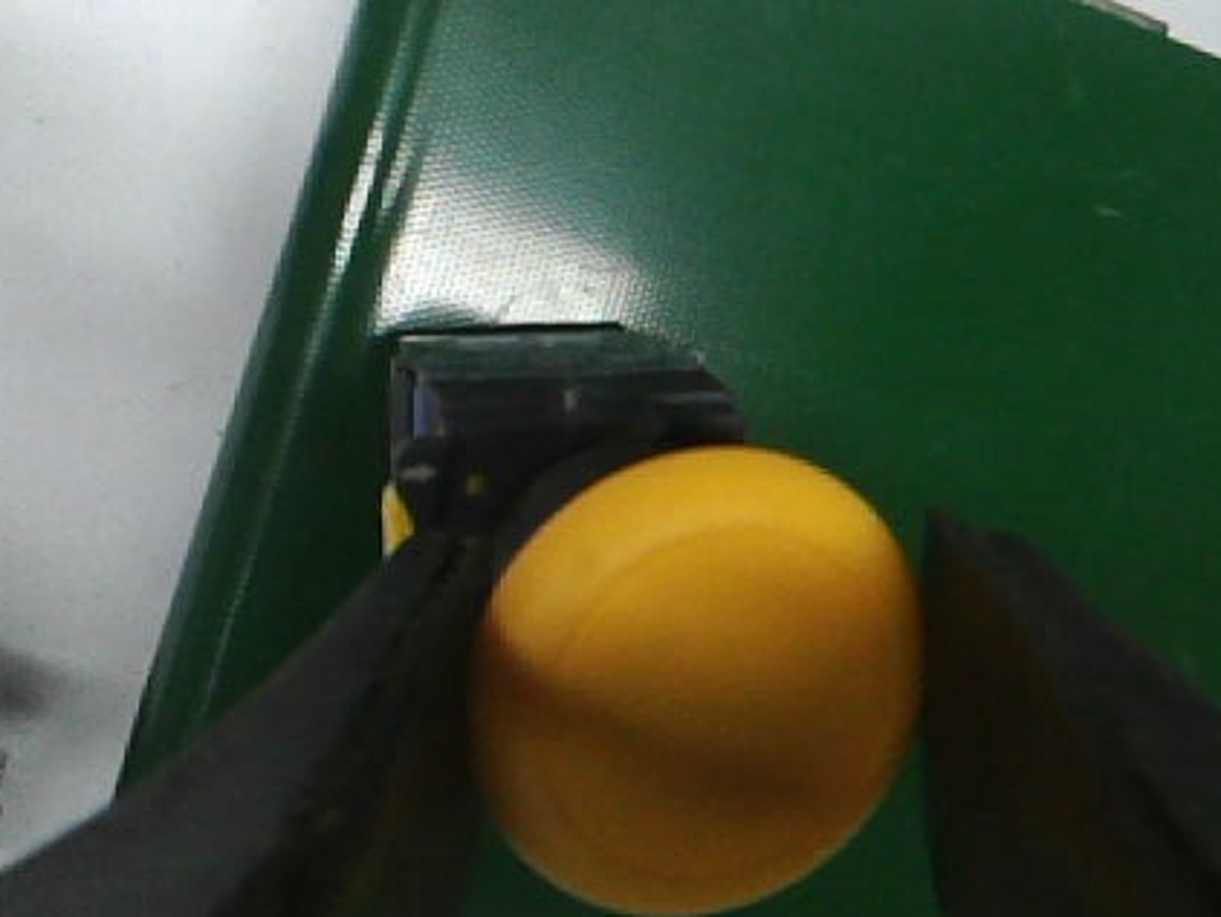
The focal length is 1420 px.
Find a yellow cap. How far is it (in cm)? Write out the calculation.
Pixel: (701, 658)
Edge pixels: (683, 452), (711, 908)
Size in pixels = √((711 − 683)² + (908 − 452)²) = 457 px
Actual size ≈ 3.7 cm
Depth = focal length × actual size ÷ size in pixels = 1420 × 3.7 ÷ 457 = 11.5 cm
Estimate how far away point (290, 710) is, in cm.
8.8
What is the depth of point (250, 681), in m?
0.18
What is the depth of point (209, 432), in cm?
24.1
